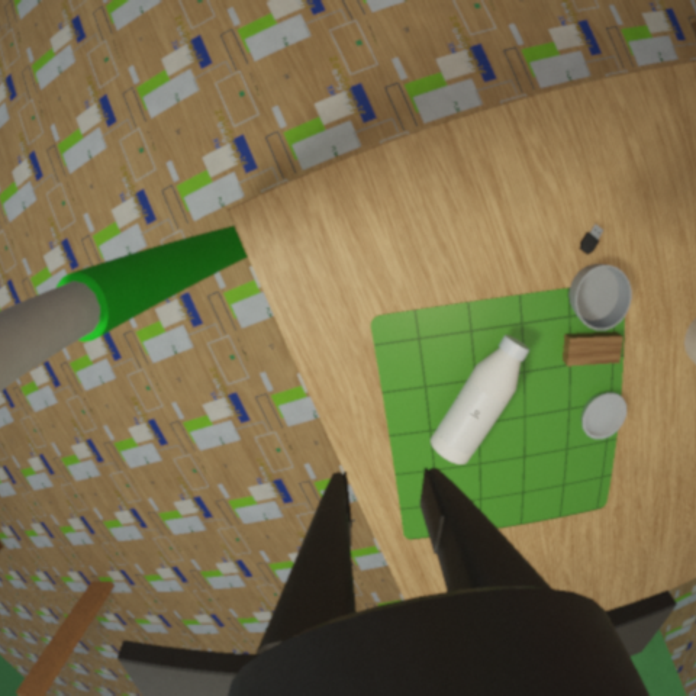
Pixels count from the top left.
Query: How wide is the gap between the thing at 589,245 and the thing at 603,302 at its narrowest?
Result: About 11 mm
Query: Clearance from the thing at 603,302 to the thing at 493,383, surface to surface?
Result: About 64 mm
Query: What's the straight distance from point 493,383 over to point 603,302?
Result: About 160 mm
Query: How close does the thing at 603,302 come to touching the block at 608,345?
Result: About 11 mm
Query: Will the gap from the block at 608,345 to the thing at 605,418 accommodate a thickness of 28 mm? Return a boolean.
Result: True
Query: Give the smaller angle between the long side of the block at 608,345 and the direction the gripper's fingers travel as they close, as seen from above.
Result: About 5 deg
